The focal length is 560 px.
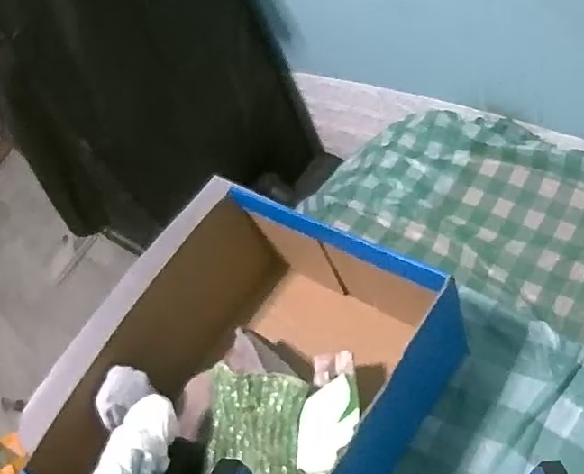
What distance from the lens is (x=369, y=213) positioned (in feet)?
3.292

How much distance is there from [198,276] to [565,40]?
65.6 centimetres

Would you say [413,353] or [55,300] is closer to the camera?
[413,353]

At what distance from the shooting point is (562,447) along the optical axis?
0.360 metres

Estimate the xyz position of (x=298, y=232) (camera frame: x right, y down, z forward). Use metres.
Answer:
(0.005, -0.004, 0.466)

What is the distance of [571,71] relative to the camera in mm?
791

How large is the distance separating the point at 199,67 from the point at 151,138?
6.77 inches

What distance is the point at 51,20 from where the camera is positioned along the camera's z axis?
32.69 inches

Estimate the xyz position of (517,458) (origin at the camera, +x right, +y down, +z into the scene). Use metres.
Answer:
(0.166, 0.163, 0.365)

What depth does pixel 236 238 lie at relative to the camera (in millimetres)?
518

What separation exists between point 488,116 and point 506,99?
0.208ft

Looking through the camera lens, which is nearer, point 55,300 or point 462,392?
point 462,392

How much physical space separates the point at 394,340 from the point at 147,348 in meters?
0.217

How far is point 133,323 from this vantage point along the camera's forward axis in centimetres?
45.6

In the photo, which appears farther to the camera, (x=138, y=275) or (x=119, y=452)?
(x=138, y=275)

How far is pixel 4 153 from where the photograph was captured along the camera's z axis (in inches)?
107.42

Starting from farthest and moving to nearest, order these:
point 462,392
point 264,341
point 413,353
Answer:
point 264,341
point 462,392
point 413,353

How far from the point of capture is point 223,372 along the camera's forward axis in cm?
41.3

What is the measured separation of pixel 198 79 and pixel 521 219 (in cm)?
68.3

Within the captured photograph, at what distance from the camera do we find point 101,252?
1.857 m

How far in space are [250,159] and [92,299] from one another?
804 millimetres

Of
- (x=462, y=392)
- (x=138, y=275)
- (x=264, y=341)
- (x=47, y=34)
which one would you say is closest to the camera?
(x=462, y=392)

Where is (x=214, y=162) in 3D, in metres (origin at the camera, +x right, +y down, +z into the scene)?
(-0.174, -0.166, 1.218)
